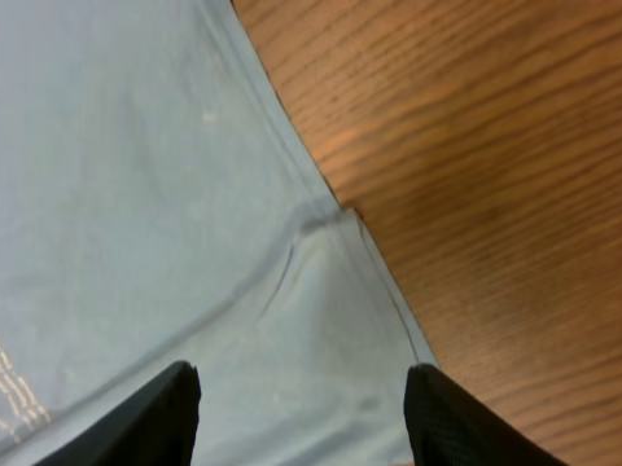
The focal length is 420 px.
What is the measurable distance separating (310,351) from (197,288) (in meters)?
0.07

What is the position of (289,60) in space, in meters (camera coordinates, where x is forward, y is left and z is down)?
(0.206, 0.011, -0.085)

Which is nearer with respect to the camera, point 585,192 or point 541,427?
point 585,192

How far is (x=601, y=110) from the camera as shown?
19.3cm

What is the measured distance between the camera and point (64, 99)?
0.23 meters

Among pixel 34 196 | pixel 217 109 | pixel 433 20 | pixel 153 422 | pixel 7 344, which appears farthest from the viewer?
pixel 7 344

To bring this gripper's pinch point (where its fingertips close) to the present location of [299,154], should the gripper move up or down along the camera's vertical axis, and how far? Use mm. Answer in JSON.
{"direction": "up", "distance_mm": 75}

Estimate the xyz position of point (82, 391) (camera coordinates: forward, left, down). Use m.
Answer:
(0.274, 0.152, 0.106)

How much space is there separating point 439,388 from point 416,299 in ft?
0.50

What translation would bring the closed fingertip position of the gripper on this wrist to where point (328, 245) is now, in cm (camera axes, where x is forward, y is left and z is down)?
(13.1, -1.2, -2.8)

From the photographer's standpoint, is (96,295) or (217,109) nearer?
(217,109)

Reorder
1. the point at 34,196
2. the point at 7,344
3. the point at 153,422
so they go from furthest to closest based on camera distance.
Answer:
the point at 7,344 > the point at 34,196 > the point at 153,422

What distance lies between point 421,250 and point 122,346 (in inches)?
7.53

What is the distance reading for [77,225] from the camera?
0.802 ft

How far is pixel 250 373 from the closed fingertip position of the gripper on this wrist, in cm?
16.9

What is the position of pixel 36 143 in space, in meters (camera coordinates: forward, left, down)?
(0.235, 0.157, -0.052)

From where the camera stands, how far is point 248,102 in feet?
0.70

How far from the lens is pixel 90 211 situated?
0.790ft

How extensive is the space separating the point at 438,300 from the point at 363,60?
0.13 m

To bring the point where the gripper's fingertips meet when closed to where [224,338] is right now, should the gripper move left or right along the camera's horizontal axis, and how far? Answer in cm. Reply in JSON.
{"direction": "left", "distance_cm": 4.9}

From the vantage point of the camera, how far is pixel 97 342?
10.35 inches

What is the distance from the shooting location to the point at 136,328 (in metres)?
0.26

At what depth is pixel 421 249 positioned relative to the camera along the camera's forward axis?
8.65 inches

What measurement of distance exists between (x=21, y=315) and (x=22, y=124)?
12.2cm

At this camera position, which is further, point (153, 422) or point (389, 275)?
point (389, 275)

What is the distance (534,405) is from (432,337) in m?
0.07

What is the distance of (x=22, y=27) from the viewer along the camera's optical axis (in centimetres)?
22.0
